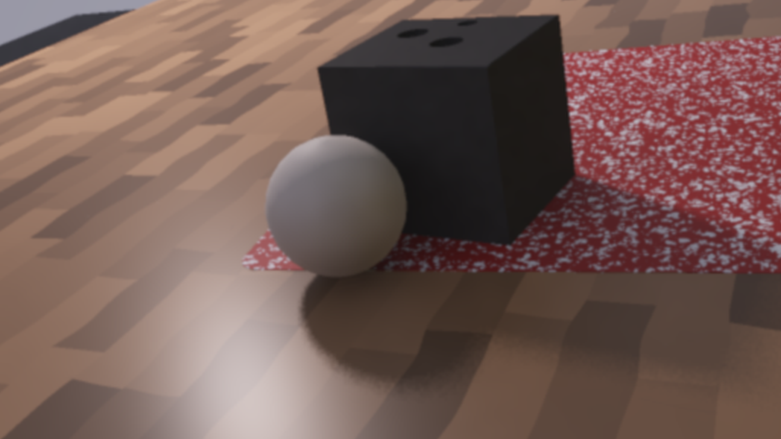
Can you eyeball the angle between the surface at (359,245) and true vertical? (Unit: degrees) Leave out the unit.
14
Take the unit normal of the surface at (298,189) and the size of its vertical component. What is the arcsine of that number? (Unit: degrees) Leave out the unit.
39
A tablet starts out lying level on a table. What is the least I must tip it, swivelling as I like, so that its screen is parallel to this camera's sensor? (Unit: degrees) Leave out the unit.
66
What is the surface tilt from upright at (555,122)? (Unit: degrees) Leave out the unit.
0
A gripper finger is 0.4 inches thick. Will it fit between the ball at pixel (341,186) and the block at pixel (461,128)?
No
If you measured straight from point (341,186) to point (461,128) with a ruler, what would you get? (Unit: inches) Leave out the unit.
2.2
